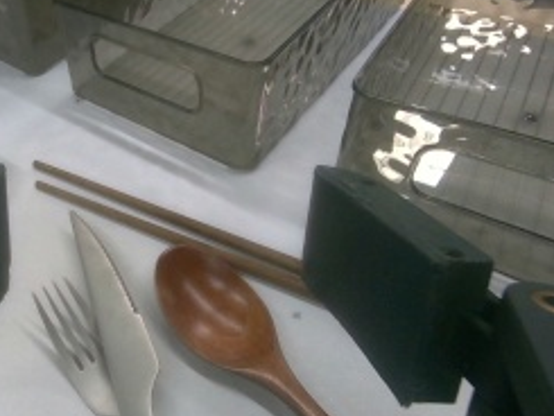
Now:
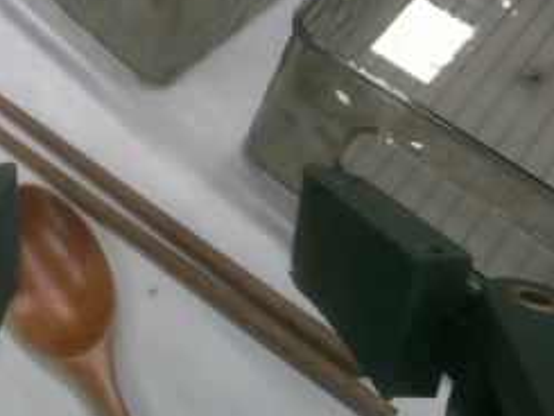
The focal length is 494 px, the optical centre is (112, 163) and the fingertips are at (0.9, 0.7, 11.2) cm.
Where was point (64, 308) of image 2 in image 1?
[237, 327]
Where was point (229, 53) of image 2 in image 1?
[292, 141]
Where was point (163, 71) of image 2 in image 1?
[250, 158]
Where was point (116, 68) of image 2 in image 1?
[210, 165]
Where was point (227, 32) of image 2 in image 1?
[287, 127]
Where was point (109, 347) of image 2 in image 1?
[281, 357]
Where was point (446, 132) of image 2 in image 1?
[491, 129]
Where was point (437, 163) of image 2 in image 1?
[499, 160]
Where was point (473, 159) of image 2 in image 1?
[528, 149]
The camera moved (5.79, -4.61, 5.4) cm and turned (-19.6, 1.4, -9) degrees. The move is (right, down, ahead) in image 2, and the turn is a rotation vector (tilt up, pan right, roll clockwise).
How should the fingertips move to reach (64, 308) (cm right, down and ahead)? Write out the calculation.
Match in image 1: (237, 327)
Lens distortion: small
With the camera's turn undone = (237, 327) rotated by (19.6, -1.4, 9) degrees = (205, 168)
Parallax in x = 205 − 64 = 141 px
Pixels from centre = 205 − 112 = 93 px
Depth = (focal length × move right − pixels from centre × move ahead) / parallax = (494 × 5.79 − 93 × 5.4) / 141 = (2860.26 − 502.2) / 141 = 2358.06 / 141 = 16.7 cm
Right of the camera = (x − centre x) × depth / focal length = (64 − 112) × 16.7 / 494 = -1.6 cm
Down from the camera = (y − centre y) × depth / focal length = (308 − 163) × 16.7 / 494 = 4.9 cm
From the fingertips = (right, down, depth) − fingertips = (-1.6, 4.9, 16.7) − (0.9, 0.7, 11.2) = (-2.5, 4.2, 5.5) cm
Is that point where the fingertips would close? no
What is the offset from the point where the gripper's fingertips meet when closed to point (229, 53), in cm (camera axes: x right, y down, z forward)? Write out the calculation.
Match in image 1: (292, 141)
Lens distortion: small
With the camera's turn undone = (292, 141) rotated by (19.6, -1.4, 9) degrees = (305, -6)
Parallax in x = 305 − 229 = 76 px
Pixels from centre = 305 − 112 = 193 px
Depth = (focal length × move right − pixels from centre × move ahead) / parallax = (494 × 5.79 − 193 × 5.4) / 76 = (2860.26 − 1042.2) / 76 = 1818.06 / 76 = 23.9 cm
Right of the camera = (x − centre x) × depth / focal length = (229 − 112) × 23.9 / 494 = 5.7 cm
Down from the camera = (y − centre y) × depth / focal length = (53 − 163) × 23.9 / 494 = -5.3 cm
From the fingertips = (right, down, depth) − fingertips = (5.7, -5.3, 23.9) − (0.9, 0.7, 11.2) = (4.8, -6.0, 12.7) cm
Is that point where the fingertips would close? no
